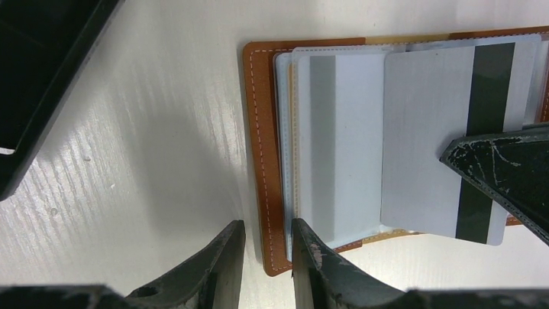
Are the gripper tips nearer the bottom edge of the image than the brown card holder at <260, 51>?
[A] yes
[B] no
A
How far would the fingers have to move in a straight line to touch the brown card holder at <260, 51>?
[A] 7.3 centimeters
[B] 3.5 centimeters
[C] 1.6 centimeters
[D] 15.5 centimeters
A
